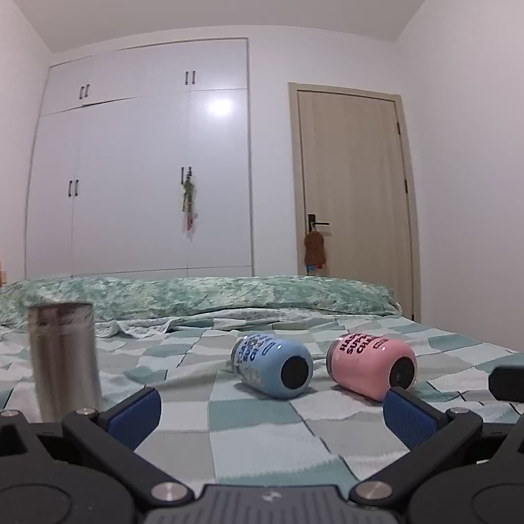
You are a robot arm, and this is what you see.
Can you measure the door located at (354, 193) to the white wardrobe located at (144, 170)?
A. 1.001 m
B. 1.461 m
B.
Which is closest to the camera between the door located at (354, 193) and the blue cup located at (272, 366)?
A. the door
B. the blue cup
B.
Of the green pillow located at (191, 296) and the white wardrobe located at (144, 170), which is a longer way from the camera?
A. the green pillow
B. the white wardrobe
B.
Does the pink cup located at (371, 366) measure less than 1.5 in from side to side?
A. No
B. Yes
A.
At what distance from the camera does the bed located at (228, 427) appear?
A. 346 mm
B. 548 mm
A.
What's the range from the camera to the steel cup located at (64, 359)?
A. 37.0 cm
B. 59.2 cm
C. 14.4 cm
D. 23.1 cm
D.
